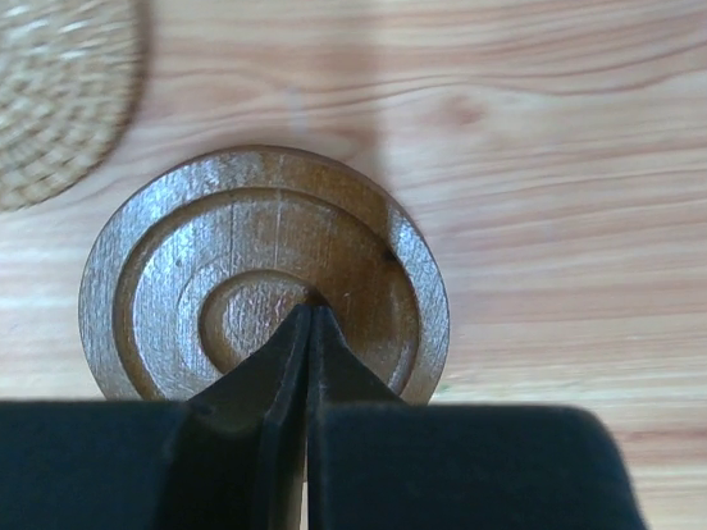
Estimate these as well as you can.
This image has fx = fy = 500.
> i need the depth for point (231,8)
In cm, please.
Roughly 12.5 centimetres.
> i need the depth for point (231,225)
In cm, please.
Roughly 13.8 centimetres.
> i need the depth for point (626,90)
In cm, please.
Roughly 13.6 centimetres.
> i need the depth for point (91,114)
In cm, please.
Roughly 12.7 centimetres.
